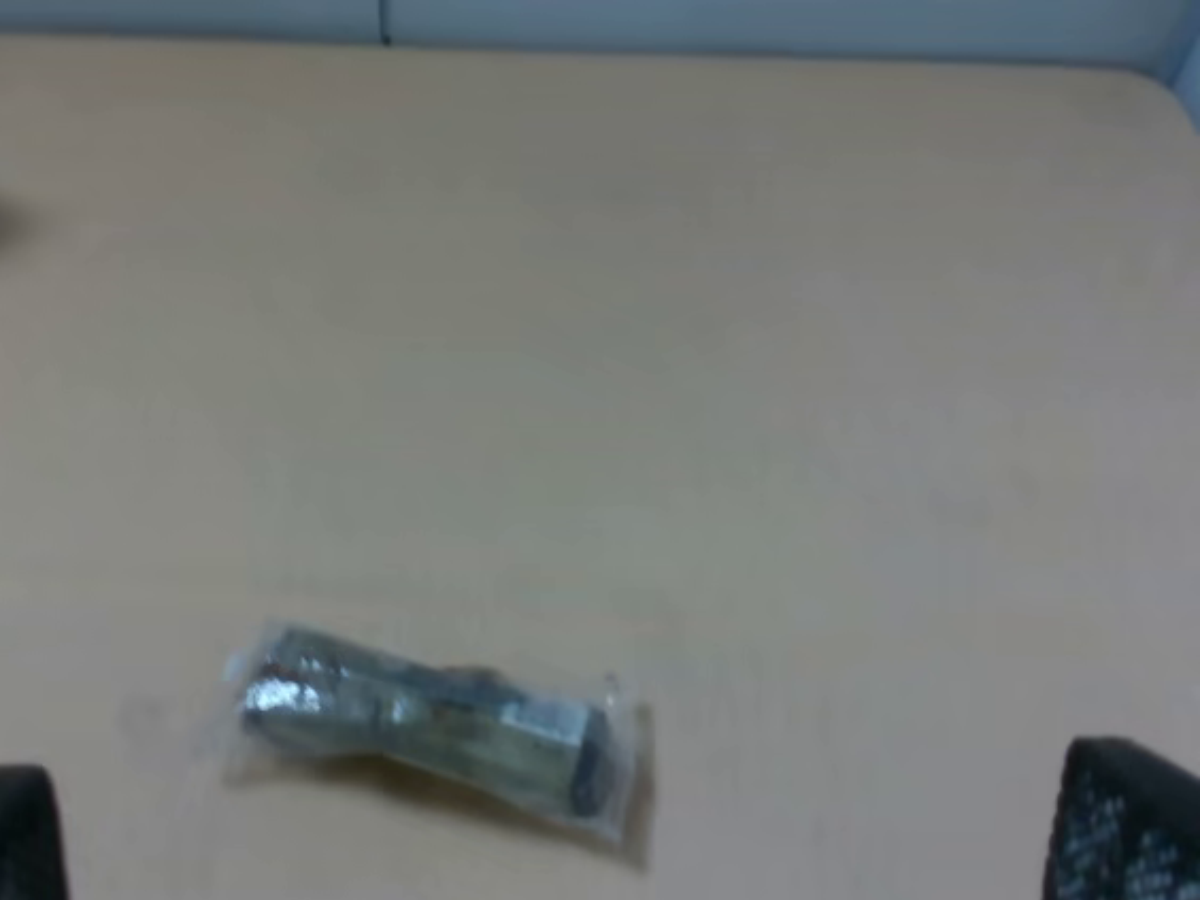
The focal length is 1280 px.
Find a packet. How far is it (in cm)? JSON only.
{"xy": [445, 726], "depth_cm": 37.8}
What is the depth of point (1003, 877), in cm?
39.0
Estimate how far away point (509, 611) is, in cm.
44.7
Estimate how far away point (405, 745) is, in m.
0.379
